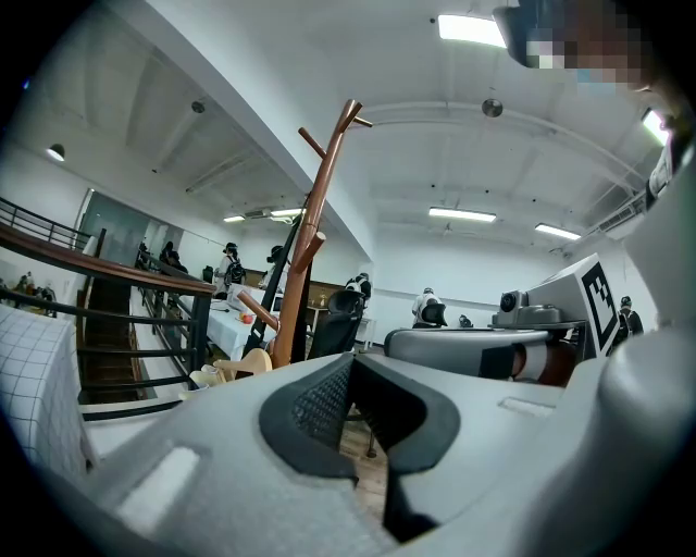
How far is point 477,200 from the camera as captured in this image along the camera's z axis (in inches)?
104.88

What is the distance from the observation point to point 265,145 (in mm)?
1021

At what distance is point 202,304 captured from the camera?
30.25 inches

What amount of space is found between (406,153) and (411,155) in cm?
9.0

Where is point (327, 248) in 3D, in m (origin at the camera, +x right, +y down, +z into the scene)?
(-0.619, -0.732, 4.530)

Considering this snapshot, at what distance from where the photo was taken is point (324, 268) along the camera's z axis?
175.53 inches

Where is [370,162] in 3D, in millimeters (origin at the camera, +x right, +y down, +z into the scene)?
(359, -1990, 2569)

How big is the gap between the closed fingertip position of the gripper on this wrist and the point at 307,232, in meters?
0.243

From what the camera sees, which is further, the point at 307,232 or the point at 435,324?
the point at 435,324

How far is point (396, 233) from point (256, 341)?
4283mm

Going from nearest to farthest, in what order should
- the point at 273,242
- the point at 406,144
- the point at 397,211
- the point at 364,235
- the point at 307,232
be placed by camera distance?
the point at 307,232 → the point at 406,144 → the point at 364,235 → the point at 397,211 → the point at 273,242

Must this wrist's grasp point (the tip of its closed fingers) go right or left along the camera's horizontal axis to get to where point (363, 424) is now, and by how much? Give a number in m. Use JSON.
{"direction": "right", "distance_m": 0.116}

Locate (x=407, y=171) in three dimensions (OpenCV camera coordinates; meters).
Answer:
(1.027, -1.857, 2.574)

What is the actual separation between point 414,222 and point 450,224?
867 mm

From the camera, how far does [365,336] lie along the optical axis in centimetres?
378.5

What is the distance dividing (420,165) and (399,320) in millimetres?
3260

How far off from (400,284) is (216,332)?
12.014 feet

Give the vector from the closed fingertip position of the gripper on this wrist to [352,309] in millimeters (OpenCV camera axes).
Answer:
(11, 171, 926)

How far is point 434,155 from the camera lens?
2077mm

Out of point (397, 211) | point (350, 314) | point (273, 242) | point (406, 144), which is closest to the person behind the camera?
point (350, 314)

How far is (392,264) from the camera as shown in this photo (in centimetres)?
403.6

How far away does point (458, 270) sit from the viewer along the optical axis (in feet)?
11.482

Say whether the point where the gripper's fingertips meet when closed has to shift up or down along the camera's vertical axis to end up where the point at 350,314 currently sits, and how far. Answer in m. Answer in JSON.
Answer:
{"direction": "down", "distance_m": 0.198}

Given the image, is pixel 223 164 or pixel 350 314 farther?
pixel 223 164

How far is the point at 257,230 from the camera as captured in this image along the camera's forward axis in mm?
5567

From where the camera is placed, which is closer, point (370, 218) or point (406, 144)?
point (406, 144)

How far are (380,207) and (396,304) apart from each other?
2.354 metres
